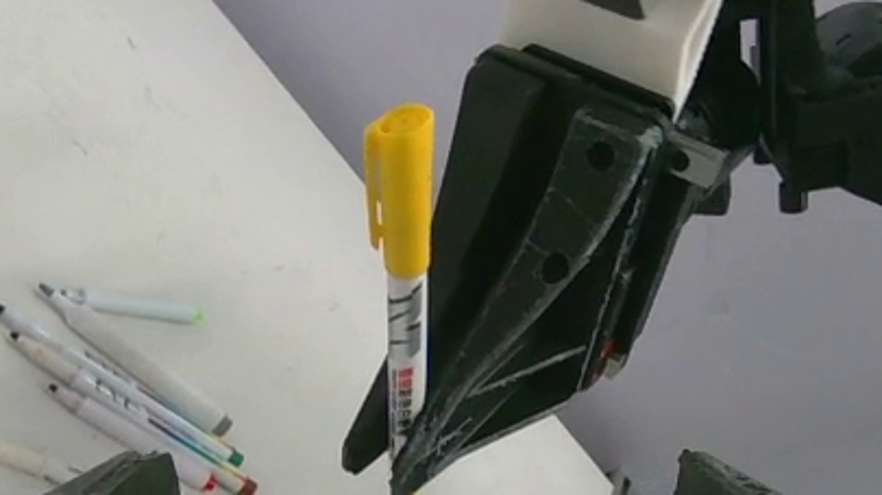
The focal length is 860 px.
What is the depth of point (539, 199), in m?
0.253
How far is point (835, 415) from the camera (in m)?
0.713
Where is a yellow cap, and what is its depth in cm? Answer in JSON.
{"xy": [401, 140], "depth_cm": 17.6}
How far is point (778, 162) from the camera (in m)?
0.311
